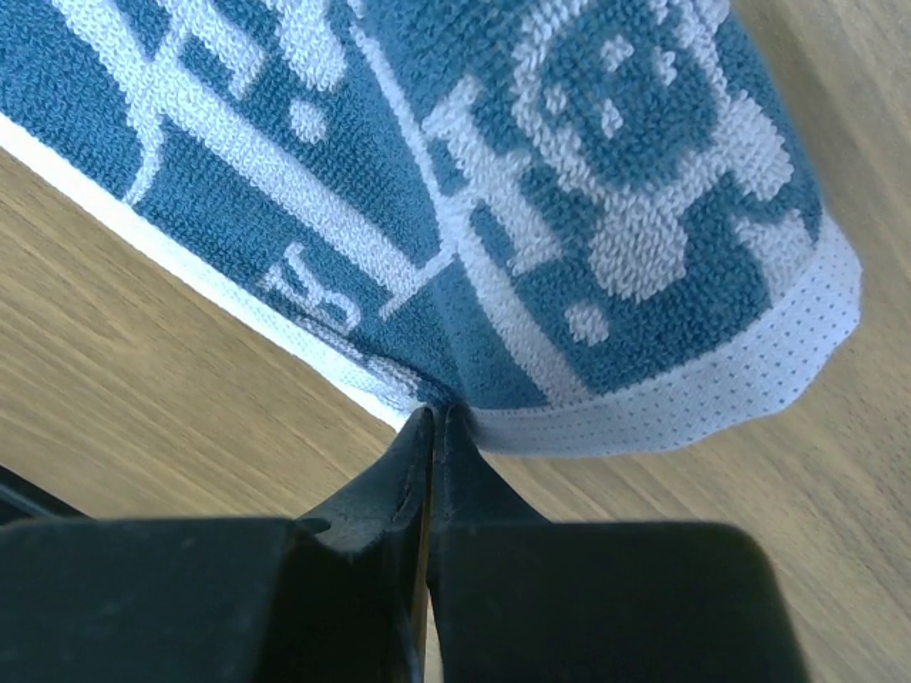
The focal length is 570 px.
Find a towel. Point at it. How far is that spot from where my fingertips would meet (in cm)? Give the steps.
Where the fingertips would meet: pixel (438, 418), depth ≈ 14.9 cm
Towel: pixel (543, 214), depth ≈ 10.2 cm
Ahead = object depth - fingertip depth = 10.2 - 14.9 = -4.7 cm
Right of the fingertips ≈ 2.0 cm
Down from the fingertips ≈ -4.3 cm
Distance = sqrt(ahead^2 + right^2 + down^2) = sqrt((-4.7)^2 + 2.0^2 + (-4.3)^2) = 6.7 cm
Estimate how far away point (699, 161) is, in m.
0.092
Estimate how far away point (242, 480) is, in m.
0.196
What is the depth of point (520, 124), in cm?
9.4
